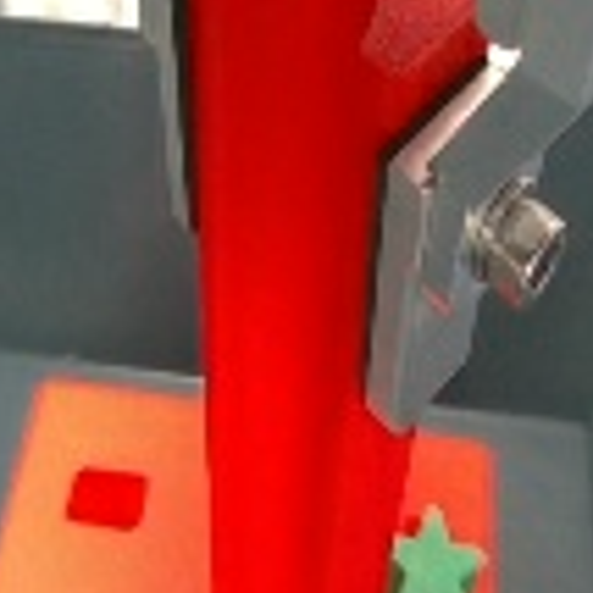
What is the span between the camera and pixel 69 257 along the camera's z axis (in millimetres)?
487

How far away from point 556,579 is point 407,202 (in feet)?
1.207

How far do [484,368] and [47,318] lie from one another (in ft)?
0.833

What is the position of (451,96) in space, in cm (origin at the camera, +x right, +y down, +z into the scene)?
(2.2, -2.1, 12.9)

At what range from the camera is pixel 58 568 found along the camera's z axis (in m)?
0.387

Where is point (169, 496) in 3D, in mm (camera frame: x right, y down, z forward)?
(-61, 72, 410)

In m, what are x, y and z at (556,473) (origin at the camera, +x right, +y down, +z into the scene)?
(0.146, 0.075, 0.485)

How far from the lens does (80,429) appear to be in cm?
42.7

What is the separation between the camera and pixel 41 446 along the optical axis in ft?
1.381

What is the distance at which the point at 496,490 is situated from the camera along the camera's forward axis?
0.478m

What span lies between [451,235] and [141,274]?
377 millimetres

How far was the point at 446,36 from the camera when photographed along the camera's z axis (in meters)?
0.124

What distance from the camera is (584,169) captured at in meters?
0.438

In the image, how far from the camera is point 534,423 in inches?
19.75

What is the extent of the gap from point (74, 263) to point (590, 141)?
0.275 meters

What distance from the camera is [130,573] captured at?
0.387m
